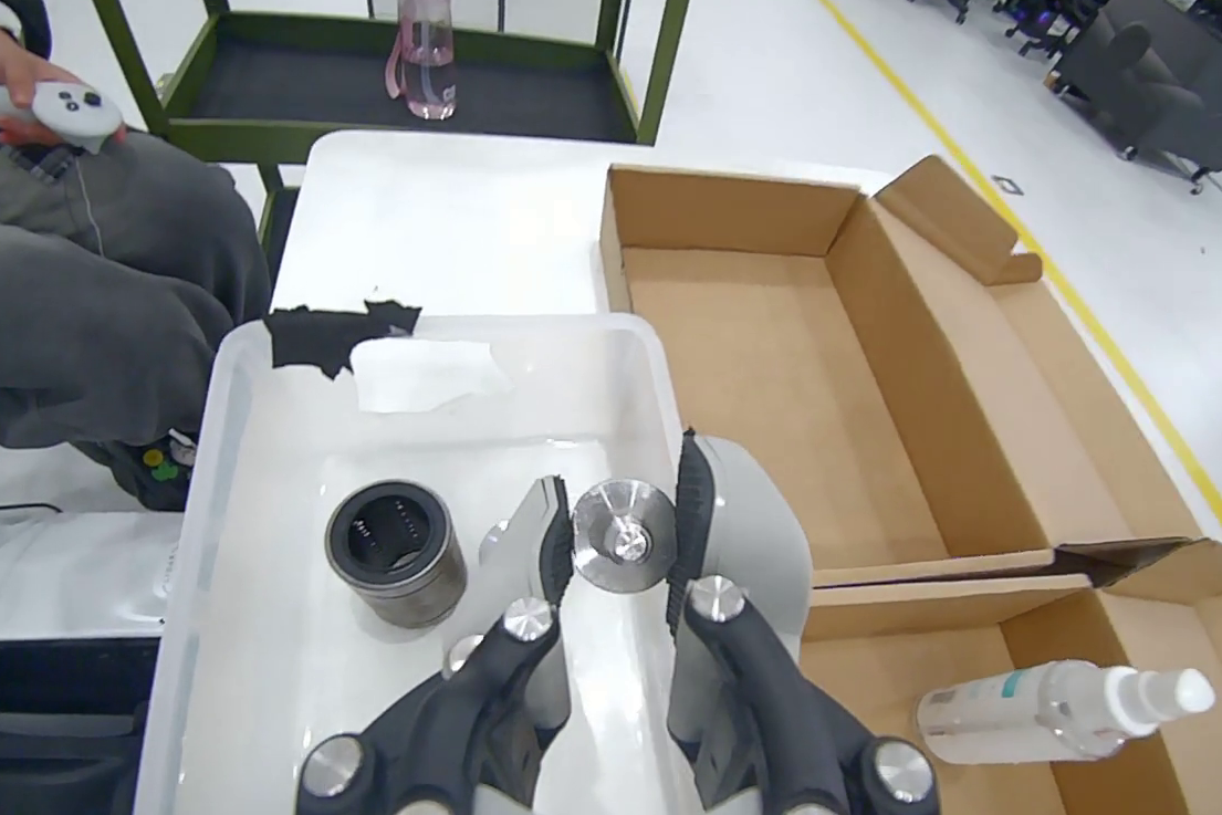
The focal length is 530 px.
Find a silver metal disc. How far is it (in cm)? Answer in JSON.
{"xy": [615, 547], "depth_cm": 12.2}
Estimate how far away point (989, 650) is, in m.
0.32
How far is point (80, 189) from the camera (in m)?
0.46
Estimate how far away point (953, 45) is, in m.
2.75
